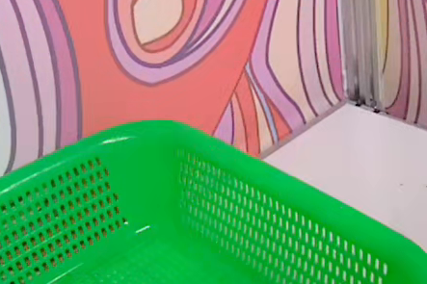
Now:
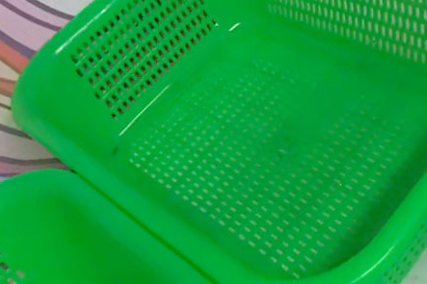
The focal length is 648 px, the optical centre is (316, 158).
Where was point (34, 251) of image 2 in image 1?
out of view
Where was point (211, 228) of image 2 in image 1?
out of view
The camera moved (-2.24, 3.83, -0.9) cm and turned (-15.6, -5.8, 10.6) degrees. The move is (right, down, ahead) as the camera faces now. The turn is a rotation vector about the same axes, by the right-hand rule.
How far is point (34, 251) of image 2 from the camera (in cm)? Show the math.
In image 1: out of view, so can't triangulate
Depth ≈ 46.1 cm
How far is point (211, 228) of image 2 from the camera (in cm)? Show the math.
In image 1: out of view, so can't triangulate
Depth ≈ 49.3 cm
